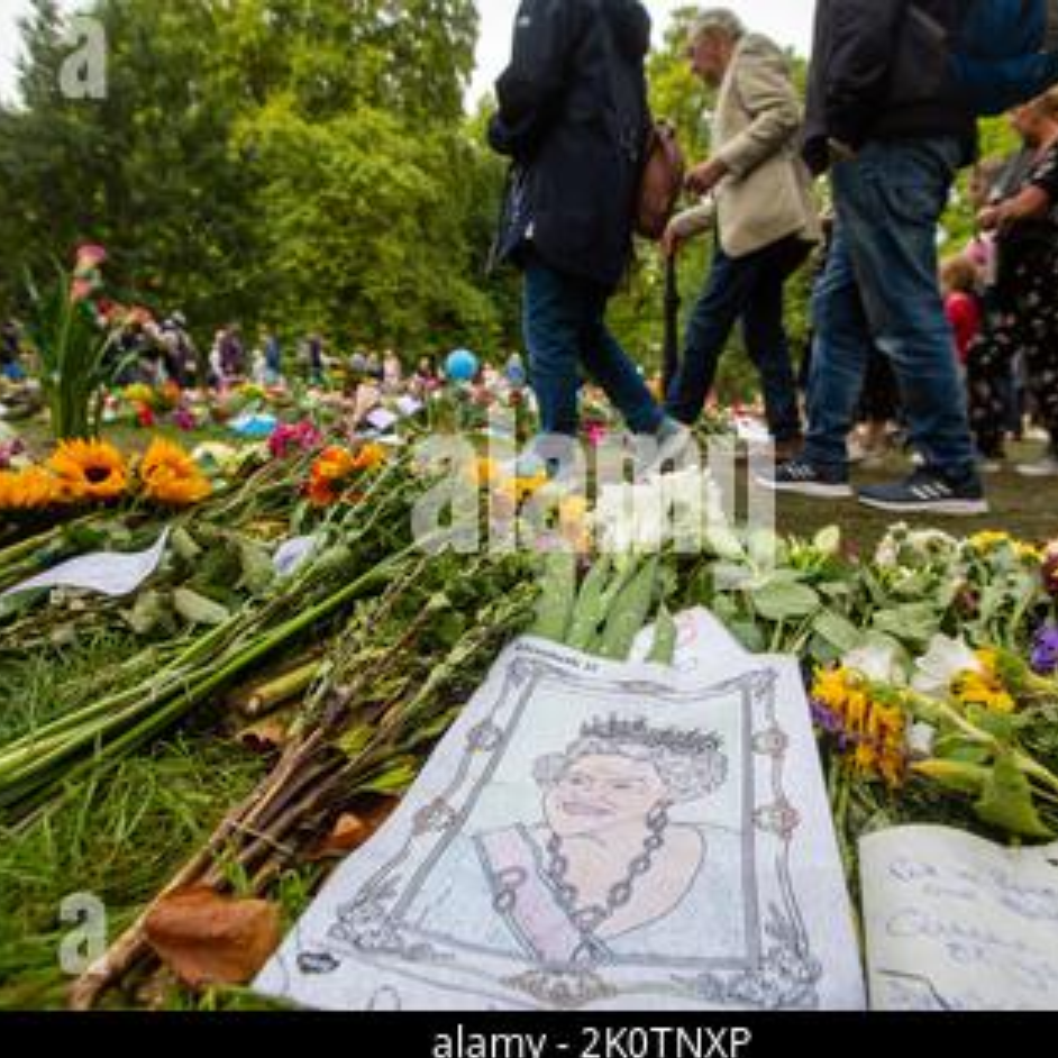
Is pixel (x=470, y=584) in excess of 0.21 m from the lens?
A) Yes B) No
A
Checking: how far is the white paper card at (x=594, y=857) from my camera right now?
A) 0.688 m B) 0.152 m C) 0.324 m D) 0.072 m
C
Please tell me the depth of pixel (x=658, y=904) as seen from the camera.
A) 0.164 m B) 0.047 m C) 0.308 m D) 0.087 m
C
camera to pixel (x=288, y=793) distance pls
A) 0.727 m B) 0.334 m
B
